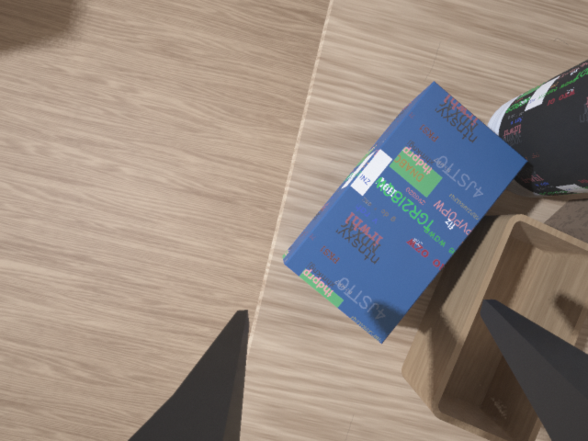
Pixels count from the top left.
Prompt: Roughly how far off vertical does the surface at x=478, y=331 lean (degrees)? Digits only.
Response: 90

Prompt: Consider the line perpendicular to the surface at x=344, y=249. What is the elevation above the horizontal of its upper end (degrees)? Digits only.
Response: 90

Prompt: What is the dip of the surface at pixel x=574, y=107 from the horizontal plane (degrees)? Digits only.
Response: 90

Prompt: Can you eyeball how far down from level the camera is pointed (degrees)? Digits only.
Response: 87

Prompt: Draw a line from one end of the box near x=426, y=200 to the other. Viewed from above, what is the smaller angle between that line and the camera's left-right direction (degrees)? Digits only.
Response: 51

